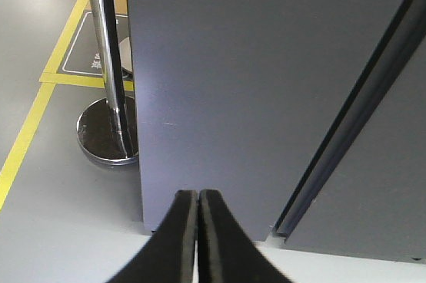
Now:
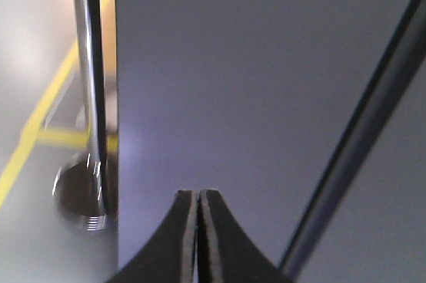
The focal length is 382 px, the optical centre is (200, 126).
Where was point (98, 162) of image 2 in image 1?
[116, 107]
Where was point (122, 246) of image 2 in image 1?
[144, 182]
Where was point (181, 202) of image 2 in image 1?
on the gripper
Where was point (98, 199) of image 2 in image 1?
[119, 137]
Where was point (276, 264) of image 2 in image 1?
[286, 197]
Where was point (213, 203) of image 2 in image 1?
on the gripper
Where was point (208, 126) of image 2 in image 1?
[219, 75]
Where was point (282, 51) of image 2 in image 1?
[292, 0]
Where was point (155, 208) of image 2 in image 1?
[173, 149]
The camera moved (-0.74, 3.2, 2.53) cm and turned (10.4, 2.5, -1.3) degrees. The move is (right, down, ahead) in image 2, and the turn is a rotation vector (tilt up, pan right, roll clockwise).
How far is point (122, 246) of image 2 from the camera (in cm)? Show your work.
In image 1: (144, 182)
Lens distortion: small
Without the rotation = (144, 182) rotated by (-10.4, -2.5, 1.3) degrees = (122, 255)
Parallax in y = 255 - 246 = 9 px, too small to triangulate
Depth by eye ≈ 87.5 cm
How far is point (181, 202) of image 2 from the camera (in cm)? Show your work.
In image 1: it moves with the camera, so can't triangulate
Depth by eye ≈ 10.6 cm
